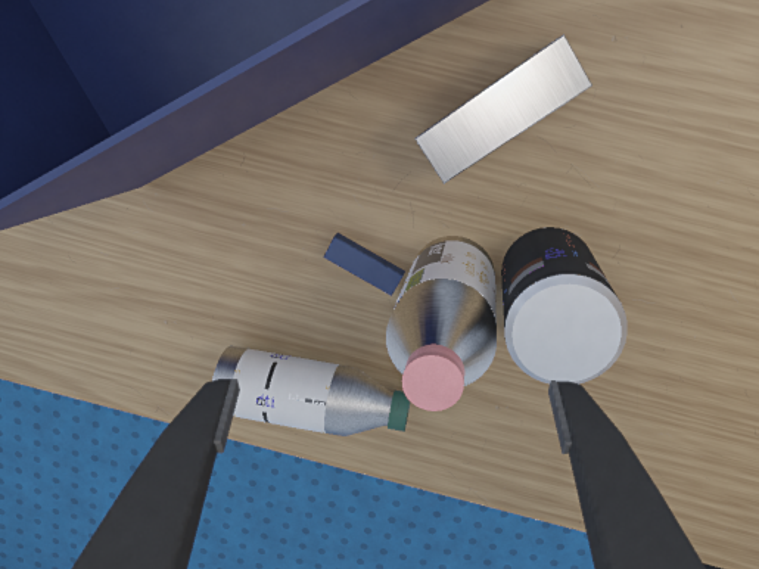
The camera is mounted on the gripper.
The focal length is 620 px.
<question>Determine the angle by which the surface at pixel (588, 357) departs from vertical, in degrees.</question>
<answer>90</answer>
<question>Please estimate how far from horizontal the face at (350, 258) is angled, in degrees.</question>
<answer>0</answer>
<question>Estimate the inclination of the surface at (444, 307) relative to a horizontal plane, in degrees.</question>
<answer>62</answer>
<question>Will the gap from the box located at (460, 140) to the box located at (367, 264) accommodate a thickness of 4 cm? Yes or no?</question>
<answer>Yes.</answer>
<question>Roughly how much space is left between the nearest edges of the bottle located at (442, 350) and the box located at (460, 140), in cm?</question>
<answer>5</answer>
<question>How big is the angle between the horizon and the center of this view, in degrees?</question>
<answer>69</answer>
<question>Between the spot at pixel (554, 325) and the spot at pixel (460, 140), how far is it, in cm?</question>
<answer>12</answer>
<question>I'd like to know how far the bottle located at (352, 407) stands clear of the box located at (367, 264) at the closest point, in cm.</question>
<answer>6</answer>
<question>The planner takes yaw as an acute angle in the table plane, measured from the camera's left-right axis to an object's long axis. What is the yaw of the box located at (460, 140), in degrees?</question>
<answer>35</answer>
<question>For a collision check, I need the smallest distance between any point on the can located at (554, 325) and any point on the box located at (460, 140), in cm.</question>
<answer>7</answer>
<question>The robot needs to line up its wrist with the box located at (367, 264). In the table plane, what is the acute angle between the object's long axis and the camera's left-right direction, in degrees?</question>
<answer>28</answer>
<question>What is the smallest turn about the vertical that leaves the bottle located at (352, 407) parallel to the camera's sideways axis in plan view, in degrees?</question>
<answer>7</answer>
